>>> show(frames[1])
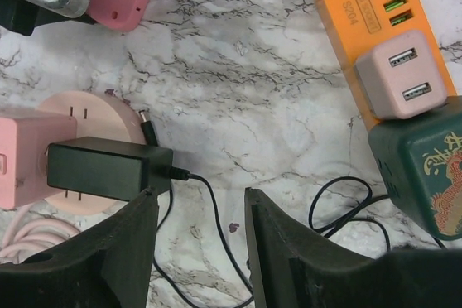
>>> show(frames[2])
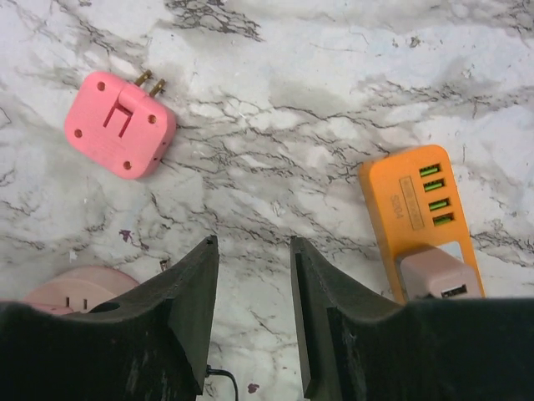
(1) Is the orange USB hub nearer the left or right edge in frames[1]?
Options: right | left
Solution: right
